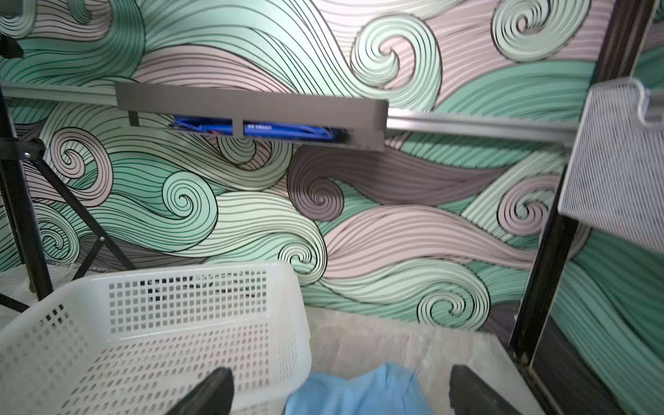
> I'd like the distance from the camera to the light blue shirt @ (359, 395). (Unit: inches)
Roughly 12.0 inches.
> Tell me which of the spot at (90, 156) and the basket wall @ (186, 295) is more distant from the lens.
The spot at (90, 156).
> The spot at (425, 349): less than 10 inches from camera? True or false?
False.
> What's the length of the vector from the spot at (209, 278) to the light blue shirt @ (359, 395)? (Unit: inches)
Roughly 12.7 inches.
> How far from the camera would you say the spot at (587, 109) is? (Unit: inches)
Roughly 13.0 inches.
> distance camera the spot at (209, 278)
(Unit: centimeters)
Roughly 44.3 centimeters.
